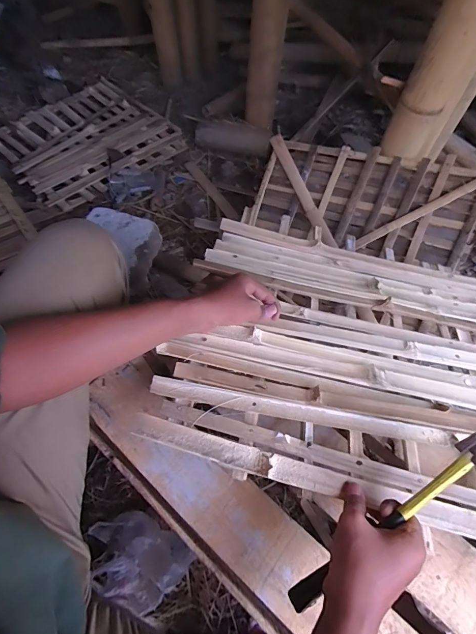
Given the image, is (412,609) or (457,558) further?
(412,609)

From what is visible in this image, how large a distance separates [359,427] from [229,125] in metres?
1.047

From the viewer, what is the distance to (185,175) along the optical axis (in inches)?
44.72

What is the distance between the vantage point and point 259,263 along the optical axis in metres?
0.600

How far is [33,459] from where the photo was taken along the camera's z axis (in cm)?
41.1

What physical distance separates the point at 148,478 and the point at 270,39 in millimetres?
1113

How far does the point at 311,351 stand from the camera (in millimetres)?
510

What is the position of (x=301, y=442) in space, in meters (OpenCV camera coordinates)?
(0.076, 0.154, 0.422)

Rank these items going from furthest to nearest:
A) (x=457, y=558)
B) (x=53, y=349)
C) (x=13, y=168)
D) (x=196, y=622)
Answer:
(x=13, y=168) > (x=196, y=622) > (x=457, y=558) > (x=53, y=349)

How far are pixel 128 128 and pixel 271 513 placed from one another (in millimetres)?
1234

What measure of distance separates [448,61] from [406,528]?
0.758 meters

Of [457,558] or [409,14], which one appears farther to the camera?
[409,14]

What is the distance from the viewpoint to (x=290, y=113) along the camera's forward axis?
1.234 meters

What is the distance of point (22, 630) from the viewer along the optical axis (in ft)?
0.945

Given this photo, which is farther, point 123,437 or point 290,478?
point 123,437

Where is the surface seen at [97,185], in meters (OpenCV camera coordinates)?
(-0.431, -0.399, 1.041)

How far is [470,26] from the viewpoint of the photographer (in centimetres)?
58.6

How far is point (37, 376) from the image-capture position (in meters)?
0.357

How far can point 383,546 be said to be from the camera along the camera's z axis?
0.322 m

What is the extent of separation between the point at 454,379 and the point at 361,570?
329 millimetres

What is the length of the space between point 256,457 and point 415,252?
620 mm

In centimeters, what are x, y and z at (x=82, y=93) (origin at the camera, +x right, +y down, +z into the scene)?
(-56.8, -81.0, 123.5)

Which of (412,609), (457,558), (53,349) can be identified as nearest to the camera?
(53,349)
